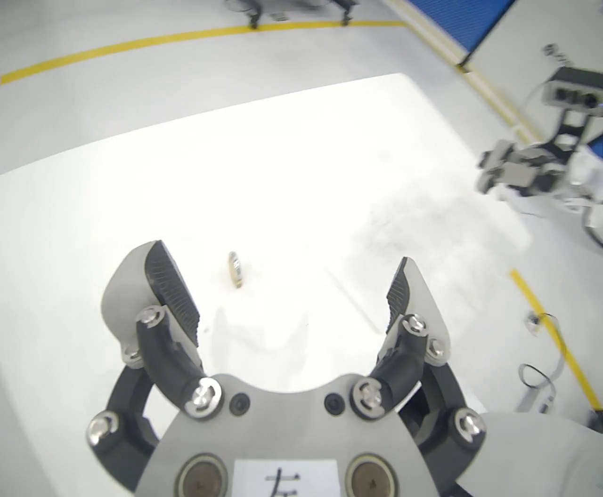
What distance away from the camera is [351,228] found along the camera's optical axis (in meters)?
0.402

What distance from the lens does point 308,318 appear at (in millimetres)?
335

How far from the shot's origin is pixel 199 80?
4.342 ft

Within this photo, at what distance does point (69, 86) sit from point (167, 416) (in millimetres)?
1742

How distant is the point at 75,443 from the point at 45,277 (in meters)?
0.198

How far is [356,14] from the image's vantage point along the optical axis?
6.855 ft

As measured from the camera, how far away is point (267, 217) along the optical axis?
14.54 inches

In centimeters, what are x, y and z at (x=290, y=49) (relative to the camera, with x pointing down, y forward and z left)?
(-150.8, 163.1, 1.5)

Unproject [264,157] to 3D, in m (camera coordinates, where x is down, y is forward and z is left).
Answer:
(-0.165, 0.405, 0.052)

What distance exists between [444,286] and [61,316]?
59.1 cm

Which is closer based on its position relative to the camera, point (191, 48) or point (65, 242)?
point (65, 242)

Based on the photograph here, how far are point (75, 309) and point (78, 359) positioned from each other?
5.9cm

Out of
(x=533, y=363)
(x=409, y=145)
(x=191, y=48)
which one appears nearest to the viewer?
(x=409, y=145)

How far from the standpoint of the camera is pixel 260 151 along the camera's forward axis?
16.03 inches

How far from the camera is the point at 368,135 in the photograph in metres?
0.496

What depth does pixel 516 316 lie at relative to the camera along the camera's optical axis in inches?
47.40

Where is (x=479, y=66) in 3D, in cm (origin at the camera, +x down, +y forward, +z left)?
(-191.5, 214.2, -195.5)

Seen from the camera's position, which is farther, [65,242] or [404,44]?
[404,44]

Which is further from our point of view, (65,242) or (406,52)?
(406,52)

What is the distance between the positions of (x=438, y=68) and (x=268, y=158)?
2.810m

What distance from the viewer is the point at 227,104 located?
1315mm

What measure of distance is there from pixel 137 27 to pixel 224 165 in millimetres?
1893

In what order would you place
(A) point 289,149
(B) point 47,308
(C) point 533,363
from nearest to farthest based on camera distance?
(B) point 47,308 → (A) point 289,149 → (C) point 533,363
